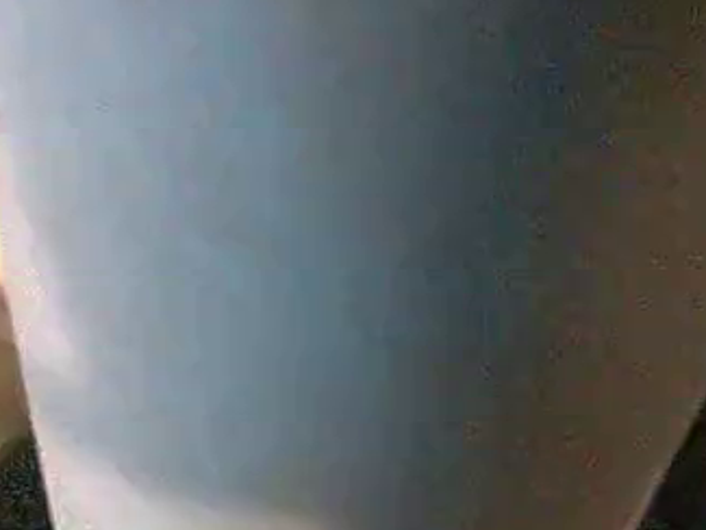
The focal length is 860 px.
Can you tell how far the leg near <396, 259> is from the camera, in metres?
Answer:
Somewhere near 0.04m.
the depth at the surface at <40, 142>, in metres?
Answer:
I'd say 0.05m.
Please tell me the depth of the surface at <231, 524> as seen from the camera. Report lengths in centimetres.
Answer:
Roughly 5cm.
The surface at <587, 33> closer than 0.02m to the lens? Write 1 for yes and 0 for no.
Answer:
0
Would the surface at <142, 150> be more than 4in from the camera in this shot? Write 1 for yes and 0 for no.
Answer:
0
